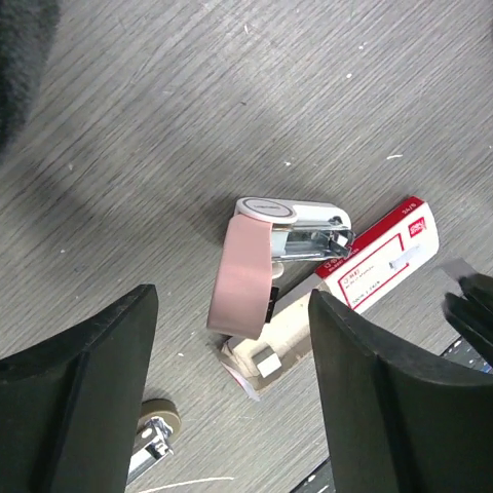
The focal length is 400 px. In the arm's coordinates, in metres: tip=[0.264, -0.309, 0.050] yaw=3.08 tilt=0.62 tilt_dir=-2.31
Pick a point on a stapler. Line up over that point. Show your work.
Stapler: pixel (256, 228)
Spot straight below the gripper: (200, 257)
Error right in the picture ~ 0.009 m
Error up in the picture ~ 0.025 m
Picture right, in the arm's axes = (cos(yaw), sin(yaw)) = (cos(3.08), sin(3.08)) = (-0.998, 0.062)
Picture up, in the arm's axes = (-sin(yaw), cos(yaw)) = (-0.062, -0.998)
Move = error right * picture right + error up * picture up = 0.009 * (-0.998, 0.062) + 0.025 * (-0.062, -0.998) = (-0.011, -0.024) m
Goal = tip + move = (0.264, -0.309) + (-0.011, -0.024) = (0.253, -0.333) m
Distance to move = sqrt((-0.011)**2 + (-0.024)**2) = 0.026 m
Lined up before moving (within 0.02 m)? 0.026 >= 0.02, so no
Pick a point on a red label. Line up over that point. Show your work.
Red label: pixel (416, 226)
Spot straight below the gripper: (200, 257)
Error right in the picture ~ 0.115 m
Error up in the picture ~ 0.002 m
Picture right, in the arm's axes = (cos(yaw), sin(yaw)) = (cos(3.08), sin(3.08)) = (-0.998, 0.062)
Picture up, in the arm's axes = (-sin(yaw), cos(yaw)) = (-0.062, -0.998)
Move = error right * picture right + error up * picture up = 0.115 * (-0.998, 0.062) + 0.002 * (-0.062, -0.998) = (-0.115, 0.005) m
Goal = tip + move = (0.264, -0.309) + (-0.115, 0.005) = (0.149, -0.304) m
Distance to move = sqrt((-0.115)**2 + 0.005**2) = 0.115 m
Lined up before moving (within 0.02 m)? 0.115 >= 0.02, so no
